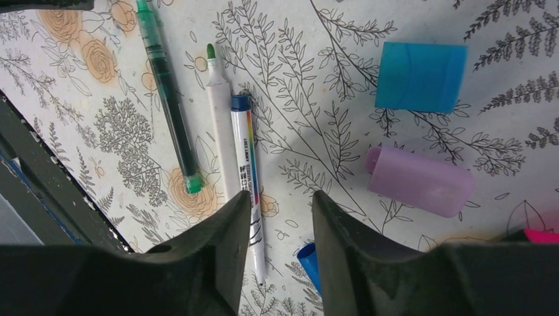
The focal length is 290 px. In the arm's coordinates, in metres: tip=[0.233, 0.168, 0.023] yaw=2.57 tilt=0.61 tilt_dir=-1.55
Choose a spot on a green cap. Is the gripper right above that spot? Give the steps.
Green cap: at (192, 181)
Spot straight below the gripper: (293, 181)
Error right in the image ≈ -0.067 m
Error up in the image ≈ -0.009 m
Image right, in the arm's axes = (cos(yaw), sin(yaw)) = (cos(2.57), sin(2.57)) = (-0.841, 0.541)
Image up, in the arm's axes = (-sin(yaw), cos(yaw)) = (-0.541, -0.841)
Move = error right * image right + error up * image up = -0.067 * (-0.841, 0.541) + (-0.009) * (-0.541, -0.841) = (0.061, -0.029) m
Goal = tip + move = (0.233, 0.168) + (0.061, -0.029) = (0.294, 0.139) m
Length of the move = sqrt(0.061^2 + (-0.029)^2) = 0.068 m
Lined up (within 0.02 m)? 0.068 >= 0.02, so no
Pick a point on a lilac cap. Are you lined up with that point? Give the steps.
Lilac cap: at (422, 181)
Spot straight below the gripper: (293, 181)
Error right in the image ≈ 0.064 m
Error up in the image ≈ 0.019 m
Image right, in the arm's axes = (cos(yaw), sin(yaw)) = (cos(2.57), sin(2.57)) = (-0.841, 0.541)
Image up, in the arm's axes = (-sin(yaw), cos(yaw)) = (-0.541, -0.841)
Move = error right * image right + error up * image up = 0.064 * (-0.841, 0.541) + 0.019 * (-0.541, -0.841) = (-0.064, 0.019) m
Goal = tip + move = (0.233, 0.168) + (-0.064, 0.019) = (0.169, 0.187) m
Length of the move = sqrt((-0.064)^2 + 0.019^2) = 0.067 m
Lined up (within 0.02 m)? 0.067 >= 0.02, so no
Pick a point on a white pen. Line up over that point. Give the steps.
White pen: at (239, 105)
Spot straight below the gripper: (293, 181)
Error right in the image ≈ -0.027 m
Error up in the image ≈ 0.044 m
Image right, in the arm's axes = (cos(yaw), sin(yaw)) = (cos(2.57), sin(2.57)) = (-0.841, 0.541)
Image up, in the arm's axes = (-sin(yaw), cos(yaw)) = (-0.541, -0.841)
Move = error right * image right + error up * image up = -0.027 * (-0.841, 0.541) + 0.044 * (-0.541, -0.841) = (-0.001, -0.052) m
Goal = tip + move = (0.233, 0.168) + (-0.001, -0.052) = (0.232, 0.116) m
Length of the move = sqrt((-0.001)^2 + (-0.052)^2) = 0.052 m
Lined up before moving (within 0.02 m)? 0.052 >= 0.02, so no
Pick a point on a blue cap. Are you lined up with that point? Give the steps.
Blue cap: at (422, 67)
Spot straight below the gripper: (293, 181)
Error right in the image ≈ 0.058 m
Error up in the image ≈ 0.065 m
Image right, in the arm's axes = (cos(yaw), sin(yaw)) = (cos(2.57), sin(2.57)) = (-0.841, 0.541)
Image up, in the arm's axes = (-sin(yaw), cos(yaw)) = (-0.541, -0.841)
Move = error right * image right + error up * image up = 0.058 * (-0.841, 0.541) + 0.065 * (-0.541, -0.841) = (-0.084, -0.023) m
Goal = tip + move = (0.233, 0.168) + (-0.084, -0.023) = (0.149, 0.145) m
Length of the move = sqrt((-0.084)^2 + (-0.023)^2) = 0.087 m
Lined up (within 0.02 m)? 0.087 >= 0.02, so no
